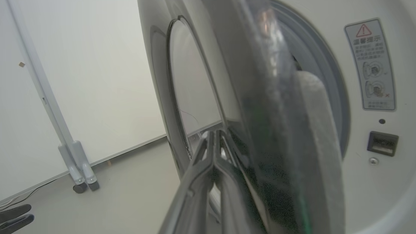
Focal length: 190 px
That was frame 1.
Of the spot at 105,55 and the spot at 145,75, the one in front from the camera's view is the spot at 105,55.
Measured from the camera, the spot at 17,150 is 89 cm away.
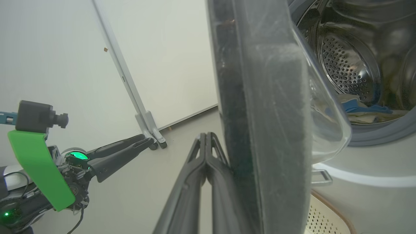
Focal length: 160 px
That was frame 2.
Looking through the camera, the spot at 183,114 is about 127 cm away.
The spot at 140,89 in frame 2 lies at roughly 107 cm from the camera.
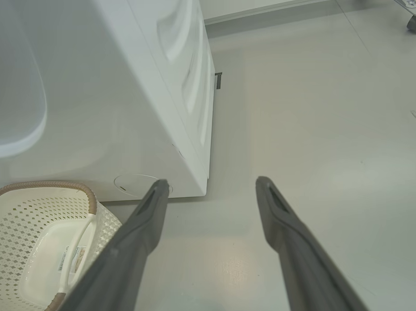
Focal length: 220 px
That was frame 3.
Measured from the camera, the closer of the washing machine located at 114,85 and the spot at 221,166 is the washing machine located at 114,85.
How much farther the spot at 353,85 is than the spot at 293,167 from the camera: 9 cm.
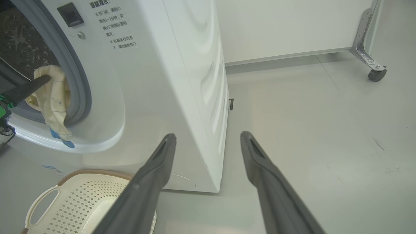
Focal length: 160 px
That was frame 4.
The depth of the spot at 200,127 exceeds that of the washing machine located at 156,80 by 10 cm.
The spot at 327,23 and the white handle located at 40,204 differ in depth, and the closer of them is the white handle located at 40,204.
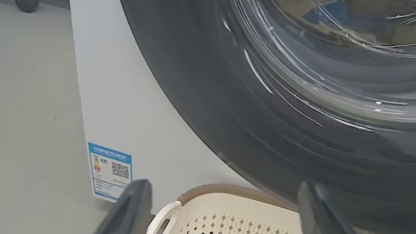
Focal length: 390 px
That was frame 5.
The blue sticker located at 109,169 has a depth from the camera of 56 cm.
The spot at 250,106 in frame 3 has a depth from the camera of 60 cm.
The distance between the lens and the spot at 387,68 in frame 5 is 38 cm.
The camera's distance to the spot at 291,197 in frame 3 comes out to 43 cm.
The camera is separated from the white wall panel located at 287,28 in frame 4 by 69 cm.
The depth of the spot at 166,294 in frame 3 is 39 cm.
